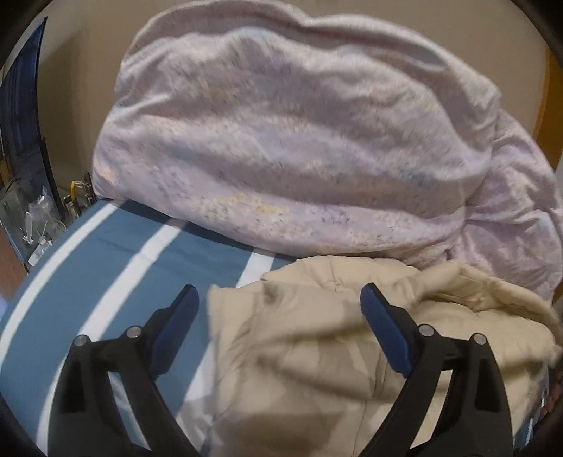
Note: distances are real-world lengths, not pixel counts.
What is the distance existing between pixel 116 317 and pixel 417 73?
0.425 m

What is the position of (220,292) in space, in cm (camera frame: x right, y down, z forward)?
(-5.4, 5.6, 18.2)

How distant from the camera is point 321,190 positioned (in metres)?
0.240

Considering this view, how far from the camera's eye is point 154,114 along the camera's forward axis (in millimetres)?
220

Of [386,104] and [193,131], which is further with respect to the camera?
[193,131]

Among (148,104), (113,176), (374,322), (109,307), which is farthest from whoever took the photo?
(113,176)

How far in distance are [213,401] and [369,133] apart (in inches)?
11.77

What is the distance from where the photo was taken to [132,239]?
0.786 ft

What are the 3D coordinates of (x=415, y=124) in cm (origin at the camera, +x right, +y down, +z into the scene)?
(14.9, -11.6, 18.5)

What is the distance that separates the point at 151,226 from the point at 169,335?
0.769 feet

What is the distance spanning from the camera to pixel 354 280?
0.215m

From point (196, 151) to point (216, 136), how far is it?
2.9cm

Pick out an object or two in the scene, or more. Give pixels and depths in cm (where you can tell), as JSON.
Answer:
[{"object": "cream quilted garment", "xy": [316, 355]}, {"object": "big pale lilac duvet", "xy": [299, 140], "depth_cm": 22.1}]

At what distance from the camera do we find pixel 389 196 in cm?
23.0

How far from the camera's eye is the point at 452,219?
0.239 m

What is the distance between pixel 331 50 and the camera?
0.175 meters

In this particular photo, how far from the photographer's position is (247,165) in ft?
0.767

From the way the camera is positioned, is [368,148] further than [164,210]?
No
